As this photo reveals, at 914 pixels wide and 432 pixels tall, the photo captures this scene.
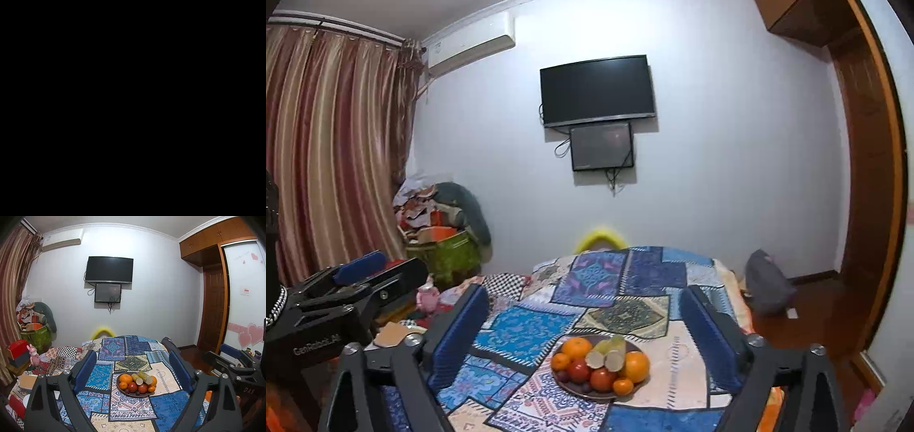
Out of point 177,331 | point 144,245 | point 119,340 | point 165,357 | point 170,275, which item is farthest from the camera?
point 177,331

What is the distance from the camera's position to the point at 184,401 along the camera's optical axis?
0.32m

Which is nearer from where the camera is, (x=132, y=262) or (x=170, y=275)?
(x=132, y=262)

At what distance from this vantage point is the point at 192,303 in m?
1.96

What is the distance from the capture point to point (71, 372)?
0.08m

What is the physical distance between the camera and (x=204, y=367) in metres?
1.40

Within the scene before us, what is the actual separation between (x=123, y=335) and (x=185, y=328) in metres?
1.34

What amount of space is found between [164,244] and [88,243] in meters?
1.47

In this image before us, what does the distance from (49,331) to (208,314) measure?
312.8cm

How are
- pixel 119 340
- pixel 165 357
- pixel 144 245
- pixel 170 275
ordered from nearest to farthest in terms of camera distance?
pixel 165 357, pixel 119 340, pixel 144 245, pixel 170 275

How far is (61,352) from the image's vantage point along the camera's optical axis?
0.85 meters

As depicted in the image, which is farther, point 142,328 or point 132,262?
point 142,328

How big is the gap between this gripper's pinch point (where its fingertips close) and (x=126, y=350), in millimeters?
683

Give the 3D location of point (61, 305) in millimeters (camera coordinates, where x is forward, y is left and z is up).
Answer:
(1345, 1174, 279)

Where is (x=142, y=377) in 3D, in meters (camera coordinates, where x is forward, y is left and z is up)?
(0.412, -0.041, -0.244)

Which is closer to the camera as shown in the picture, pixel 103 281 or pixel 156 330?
pixel 103 281

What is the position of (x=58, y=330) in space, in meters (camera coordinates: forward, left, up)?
(1.397, 1.282, -0.127)

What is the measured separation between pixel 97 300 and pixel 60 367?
1061 millimetres

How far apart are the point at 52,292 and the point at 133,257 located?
4.865 feet

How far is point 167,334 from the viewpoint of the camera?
1.95 metres

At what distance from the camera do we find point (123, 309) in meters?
1.63

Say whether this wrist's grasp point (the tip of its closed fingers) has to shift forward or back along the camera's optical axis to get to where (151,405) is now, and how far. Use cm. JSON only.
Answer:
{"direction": "forward", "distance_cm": 18.5}

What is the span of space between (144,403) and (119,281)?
4.946 ft

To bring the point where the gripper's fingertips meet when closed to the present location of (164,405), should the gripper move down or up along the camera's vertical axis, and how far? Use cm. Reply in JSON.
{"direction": "down", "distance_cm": 30.7}

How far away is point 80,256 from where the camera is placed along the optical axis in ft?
4.13

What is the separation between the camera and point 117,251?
4.578 feet

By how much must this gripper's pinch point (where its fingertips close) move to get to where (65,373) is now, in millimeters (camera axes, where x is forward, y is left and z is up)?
(-58, 64, -13)
